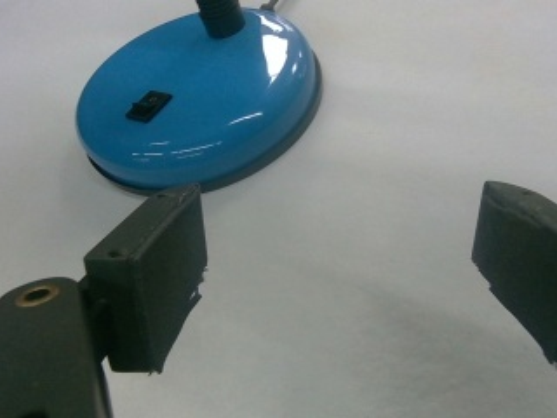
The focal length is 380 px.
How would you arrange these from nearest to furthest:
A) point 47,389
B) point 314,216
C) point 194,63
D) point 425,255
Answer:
1. point 47,389
2. point 425,255
3. point 314,216
4. point 194,63

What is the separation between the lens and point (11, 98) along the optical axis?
29.3 cm

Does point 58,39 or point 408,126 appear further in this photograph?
point 58,39

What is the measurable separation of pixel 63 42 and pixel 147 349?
13.50 inches

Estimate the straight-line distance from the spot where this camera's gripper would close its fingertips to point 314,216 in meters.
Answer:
0.056

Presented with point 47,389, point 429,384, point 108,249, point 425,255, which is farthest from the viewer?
point 425,255

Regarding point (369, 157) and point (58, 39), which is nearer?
point (369, 157)

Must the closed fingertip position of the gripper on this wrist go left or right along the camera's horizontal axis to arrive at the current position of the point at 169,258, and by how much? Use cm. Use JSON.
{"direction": "left", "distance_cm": 4.2}

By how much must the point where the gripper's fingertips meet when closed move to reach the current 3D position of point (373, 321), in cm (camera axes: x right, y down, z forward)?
(1.5, 3.4, 2.4)

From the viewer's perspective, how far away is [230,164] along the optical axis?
0.184m

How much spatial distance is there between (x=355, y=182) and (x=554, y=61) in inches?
5.07

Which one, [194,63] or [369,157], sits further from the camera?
[194,63]

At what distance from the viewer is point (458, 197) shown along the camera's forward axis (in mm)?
155

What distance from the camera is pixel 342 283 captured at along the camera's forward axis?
0.146 metres

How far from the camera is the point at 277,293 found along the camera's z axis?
15.0 centimetres

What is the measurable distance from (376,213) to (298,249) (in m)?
0.037

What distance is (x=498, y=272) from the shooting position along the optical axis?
0.087m

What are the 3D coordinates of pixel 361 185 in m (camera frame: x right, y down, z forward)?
(0.038, -0.011, 0.171)

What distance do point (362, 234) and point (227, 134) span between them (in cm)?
7.8

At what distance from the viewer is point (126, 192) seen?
20.5 centimetres

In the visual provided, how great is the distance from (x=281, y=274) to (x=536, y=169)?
11.8 centimetres

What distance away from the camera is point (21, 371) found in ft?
0.175

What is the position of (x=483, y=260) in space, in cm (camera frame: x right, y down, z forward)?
(5.2, 1.3, 9.2)

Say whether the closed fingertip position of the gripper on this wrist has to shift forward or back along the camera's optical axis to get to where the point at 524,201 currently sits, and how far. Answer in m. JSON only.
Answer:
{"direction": "back", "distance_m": 0.030}

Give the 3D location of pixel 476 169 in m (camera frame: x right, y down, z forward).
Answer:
(0.088, -0.017, 0.161)

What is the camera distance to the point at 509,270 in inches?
3.27

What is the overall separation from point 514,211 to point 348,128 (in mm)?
122
